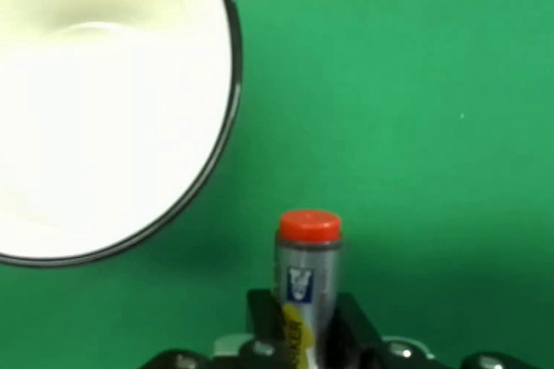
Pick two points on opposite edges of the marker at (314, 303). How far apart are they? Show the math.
Actual span ≈ 1.6 cm
Endpoints: (278, 300), (335, 306)
Span in pixels = √((335 - 278)² + (306 - 300)²) = 57 px
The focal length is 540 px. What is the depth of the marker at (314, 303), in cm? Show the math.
Depth = focal length · actual span / span in pixels = 540 · 1.6 / 57 = 15.2 cm
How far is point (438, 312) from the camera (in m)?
0.214
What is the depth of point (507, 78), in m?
0.204
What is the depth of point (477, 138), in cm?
20.7
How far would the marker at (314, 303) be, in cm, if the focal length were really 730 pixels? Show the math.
Depth = focal length · actual span / span in pixels = 730 · 1.6 / 57 = 20.5 cm
